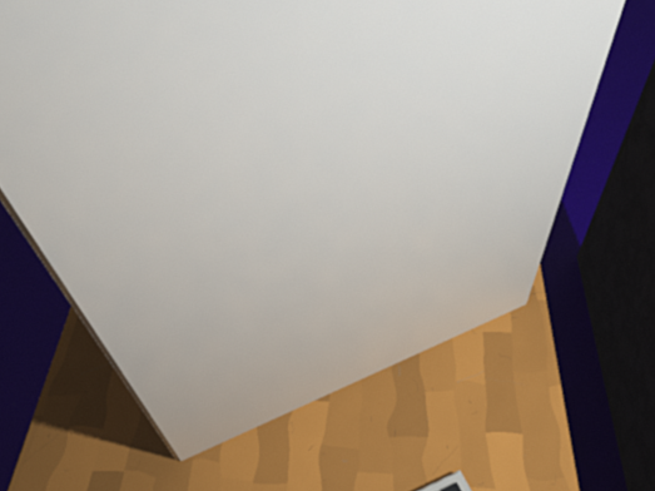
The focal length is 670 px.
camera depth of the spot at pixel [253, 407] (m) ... 0.64
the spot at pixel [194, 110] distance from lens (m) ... 0.35
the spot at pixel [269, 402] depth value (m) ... 0.64
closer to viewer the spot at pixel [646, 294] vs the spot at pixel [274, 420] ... spot at pixel [274, 420]
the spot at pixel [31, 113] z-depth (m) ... 0.32
